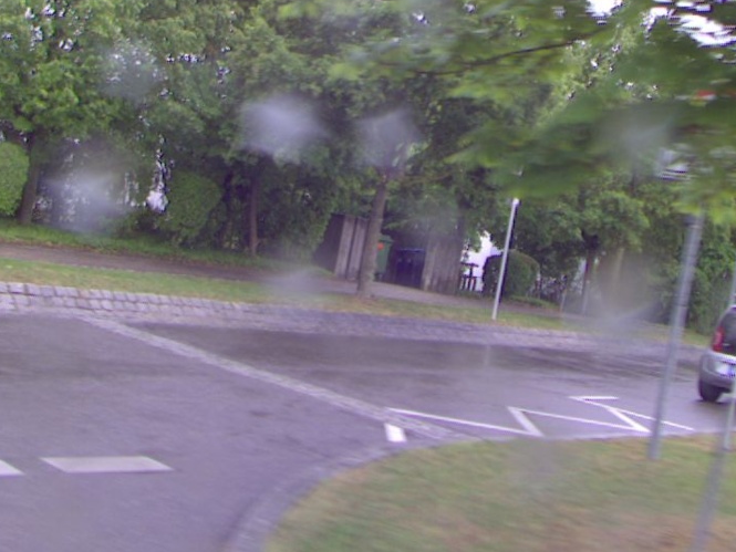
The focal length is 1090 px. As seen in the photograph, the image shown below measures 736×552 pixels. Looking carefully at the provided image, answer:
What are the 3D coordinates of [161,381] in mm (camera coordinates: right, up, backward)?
(-1848, -896, -9733)

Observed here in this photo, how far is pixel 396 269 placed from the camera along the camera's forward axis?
1245 inches

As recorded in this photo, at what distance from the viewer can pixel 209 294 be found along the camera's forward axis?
16.0m

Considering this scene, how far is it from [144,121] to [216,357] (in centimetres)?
1059

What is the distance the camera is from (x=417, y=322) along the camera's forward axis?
18.8 metres

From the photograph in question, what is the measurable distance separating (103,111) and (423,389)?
1071cm

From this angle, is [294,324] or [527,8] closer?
[527,8]

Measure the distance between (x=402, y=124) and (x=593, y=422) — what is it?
27.5 feet

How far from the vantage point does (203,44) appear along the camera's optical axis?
21.6 meters

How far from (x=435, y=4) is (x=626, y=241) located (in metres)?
19.2

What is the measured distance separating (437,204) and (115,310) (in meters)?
16.6

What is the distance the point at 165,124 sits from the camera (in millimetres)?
20863

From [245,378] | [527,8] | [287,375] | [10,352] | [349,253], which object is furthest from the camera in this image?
[349,253]

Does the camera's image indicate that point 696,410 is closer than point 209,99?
Yes

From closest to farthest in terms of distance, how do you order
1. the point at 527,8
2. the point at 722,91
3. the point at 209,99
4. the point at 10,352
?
the point at 722,91, the point at 527,8, the point at 10,352, the point at 209,99

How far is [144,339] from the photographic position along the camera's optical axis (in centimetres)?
1229

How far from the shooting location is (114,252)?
2124 centimetres

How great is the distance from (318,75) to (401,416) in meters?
7.31

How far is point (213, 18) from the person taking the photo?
22.0 m

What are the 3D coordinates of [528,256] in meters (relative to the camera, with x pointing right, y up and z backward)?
(5.07, 0.61, -34.75)

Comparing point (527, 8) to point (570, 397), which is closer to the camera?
point (527, 8)

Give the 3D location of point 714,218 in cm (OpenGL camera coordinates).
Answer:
(273, 44, -868)

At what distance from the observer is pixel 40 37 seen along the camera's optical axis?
1984 cm
